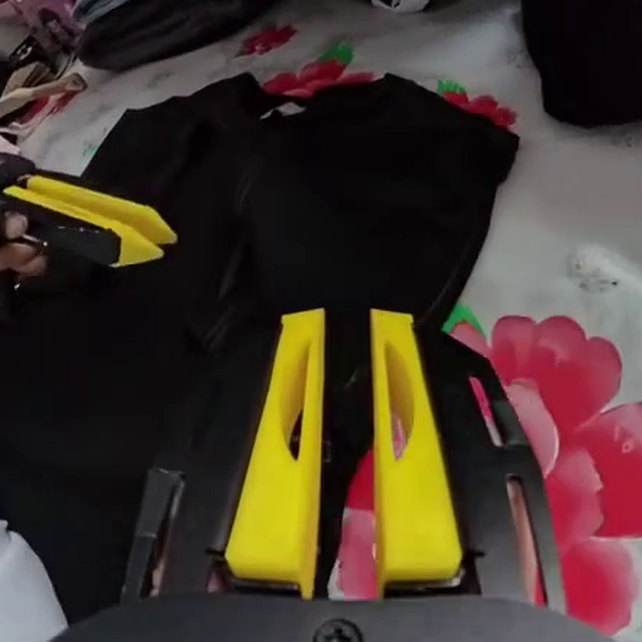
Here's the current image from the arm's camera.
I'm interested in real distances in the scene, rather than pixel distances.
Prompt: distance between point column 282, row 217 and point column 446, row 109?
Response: 0.162m.

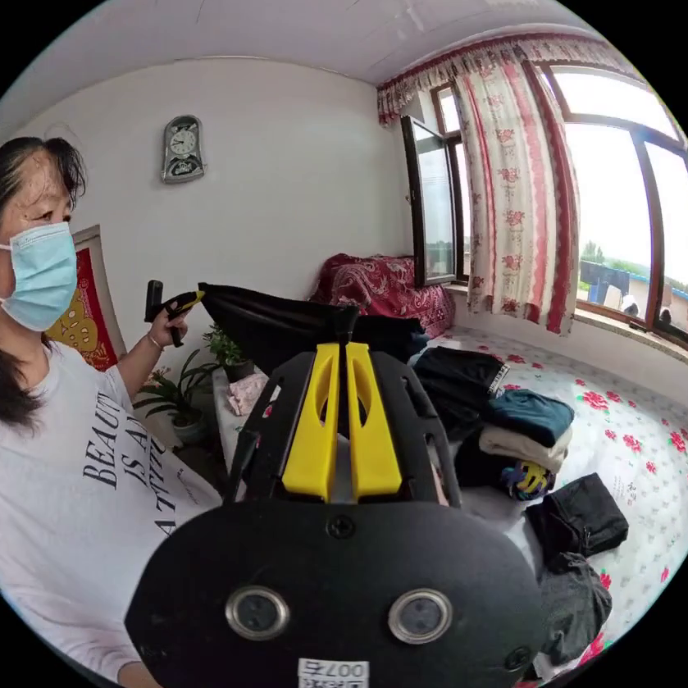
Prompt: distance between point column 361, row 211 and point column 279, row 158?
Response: 0.865m.

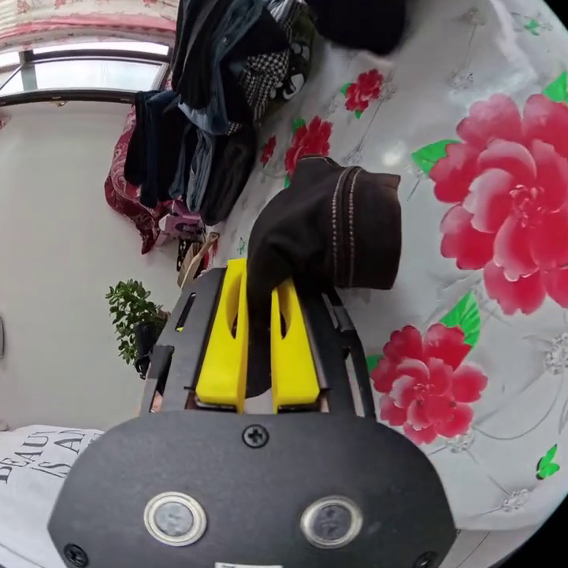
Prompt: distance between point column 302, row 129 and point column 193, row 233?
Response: 1.011m.

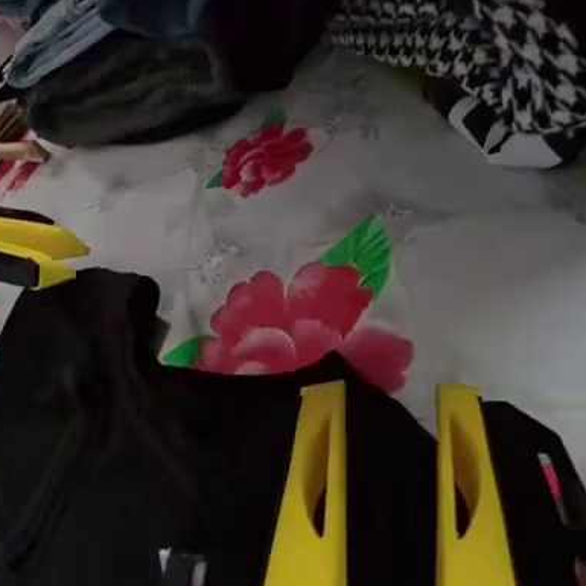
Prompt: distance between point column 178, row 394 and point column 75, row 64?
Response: 0.421m.

